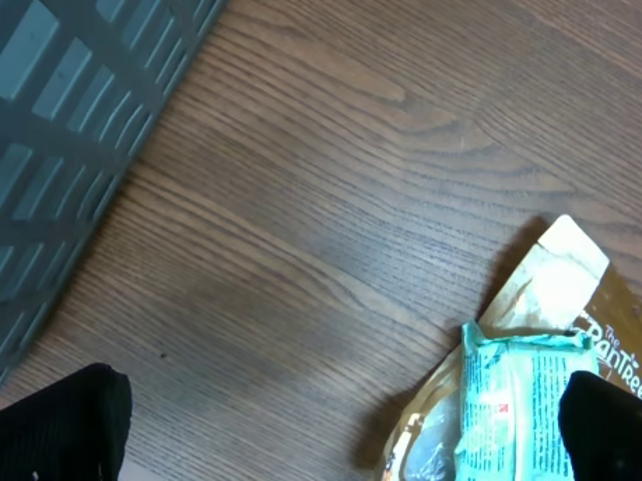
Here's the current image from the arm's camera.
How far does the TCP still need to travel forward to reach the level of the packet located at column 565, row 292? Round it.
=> Approx. 15 centimetres
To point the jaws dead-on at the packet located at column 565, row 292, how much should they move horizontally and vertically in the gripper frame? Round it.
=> 13 centimetres to the right, 8 centimetres down
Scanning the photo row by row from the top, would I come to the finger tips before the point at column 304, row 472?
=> Yes
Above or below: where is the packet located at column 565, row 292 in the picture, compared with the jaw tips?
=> Above
